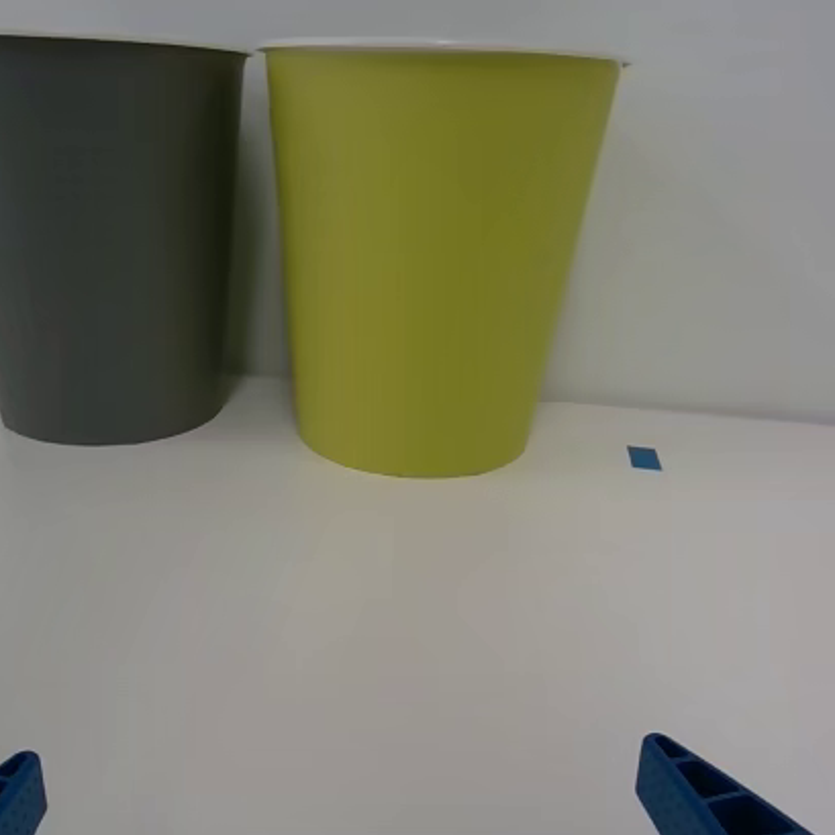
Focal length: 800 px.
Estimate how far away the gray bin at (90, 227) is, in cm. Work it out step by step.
Real size ≈ 23.0 cm
Opposite edges: (47, 439), (70, 40)
Size in pixels = √((70 − 47)² + (439 − 40)²) = 400 px
Distance = focal length × real size / size in pixels = 800 × 23.0 / 400 = 46.0 cm
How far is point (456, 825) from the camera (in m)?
0.258
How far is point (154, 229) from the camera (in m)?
0.466
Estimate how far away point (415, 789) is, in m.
0.271
